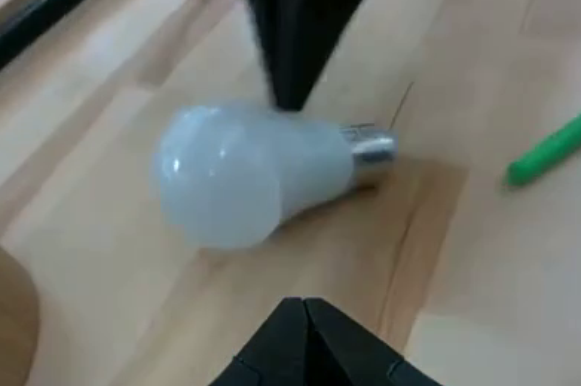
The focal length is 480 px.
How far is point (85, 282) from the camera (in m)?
0.205
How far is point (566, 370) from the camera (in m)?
0.140
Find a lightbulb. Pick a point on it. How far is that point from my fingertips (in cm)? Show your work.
Where the fingertips would meet: at (304, 318), depth: about 11.0 cm
Lightbulb: at (253, 164), depth: about 15.4 cm
Forward = object depth - fingertip depth = 15.4 - 11.0 = 4.4 cm
Right of the fingertips: about -1.2 cm
Down from the fingertips: about -4.2 cm
Total distance = sqrt(forward^2 + right^2 + down^2) = sqrt(4.4^2 + (-1.2)^2 + (-4.2)^2) = 6.2 cm
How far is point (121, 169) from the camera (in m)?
0.245
